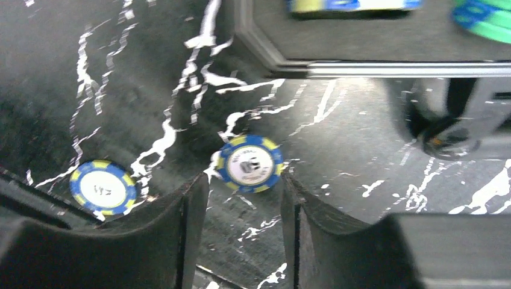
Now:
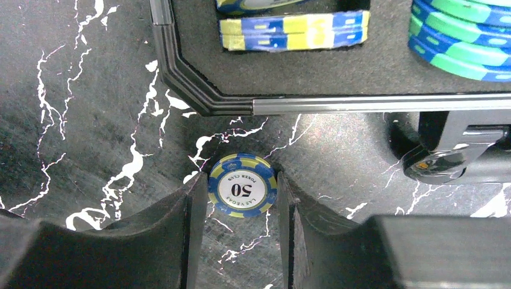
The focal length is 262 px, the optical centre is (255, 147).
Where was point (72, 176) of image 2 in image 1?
[102, 151]
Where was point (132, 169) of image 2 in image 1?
[163, 145]
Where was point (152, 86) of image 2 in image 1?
[191, 62]
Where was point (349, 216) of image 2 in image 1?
[365, 194]
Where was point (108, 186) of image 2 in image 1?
[138, 162]
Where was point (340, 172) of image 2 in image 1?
[361, 150]
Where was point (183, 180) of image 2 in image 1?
[210, 158]
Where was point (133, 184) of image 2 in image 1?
[163, 160]
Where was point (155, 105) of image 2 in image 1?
[190, 81]
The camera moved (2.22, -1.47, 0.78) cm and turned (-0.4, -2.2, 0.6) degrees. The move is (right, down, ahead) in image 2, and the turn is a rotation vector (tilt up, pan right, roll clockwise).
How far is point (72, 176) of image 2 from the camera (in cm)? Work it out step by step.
In image 1: (102, 151)
Lens distortion: small
With the camera's turn undone = (102, 151) rotated by (0.4, 2.2, -0.6) degrees = (115, 151)
Parallax in x = 115 - 72 = 43 px
Pixels from centre = 115 - 255 = -140 px
Depth = (focal length × move right - pixels from centre × move ahead) / parallax = (262 × 2.22 - (-140) × 0.78) / 43 = (581.64 - (-109.2)) / 43 = 690.84 / 43 = 16.1 cm
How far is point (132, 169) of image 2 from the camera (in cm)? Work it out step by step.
In image 1: (163, 145)
Lens distortion: small
With the camera's turn undone = (163, 145) rotated by (0.4, 2.2, -0.6) degrees = (174, 144)
Parallax in x = 174 - 132 = 42 px
Pixels from centre = 174 - 255 = -81 px
Depth = (focal length × move right - pixels from centre × move ahead) / parallax = (262 × 2.22 - (-81) × 0.78) / 42 = (581.64 - (-63.18)) / 42 = 644.82 / 42 = 15.4 cm
